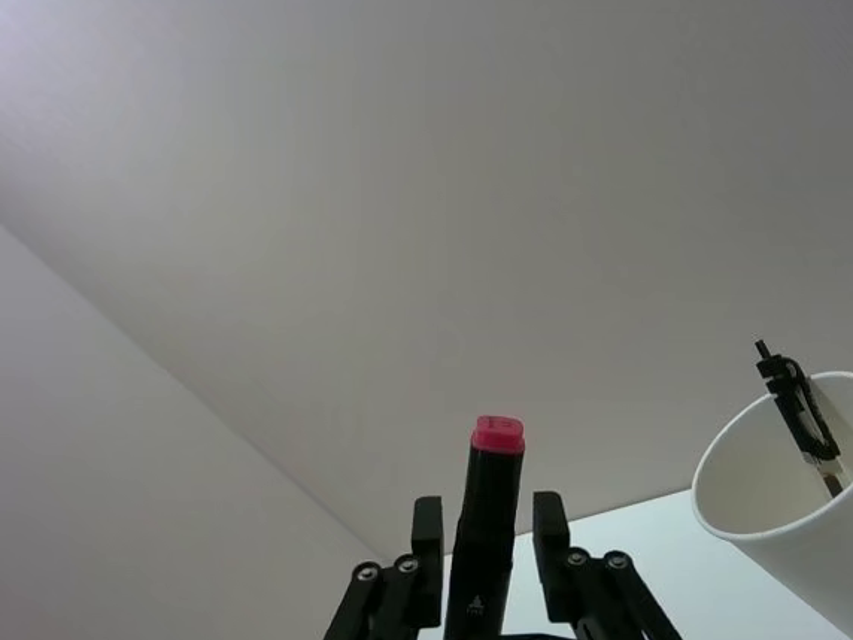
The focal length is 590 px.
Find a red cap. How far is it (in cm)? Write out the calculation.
Location: (498, 433)
Edge pixels: (473, 432), (522, 436)
Span in the image = √((522 - 473)² + (436 - 432)²) = 49 px
Real span ≈ 1.3 cm
Depth = focal length · real span / span in the image = 590 · 1.3 / 49 = 15.7 cm
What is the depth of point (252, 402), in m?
0.77
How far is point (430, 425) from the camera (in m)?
0.60
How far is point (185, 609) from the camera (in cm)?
70.5
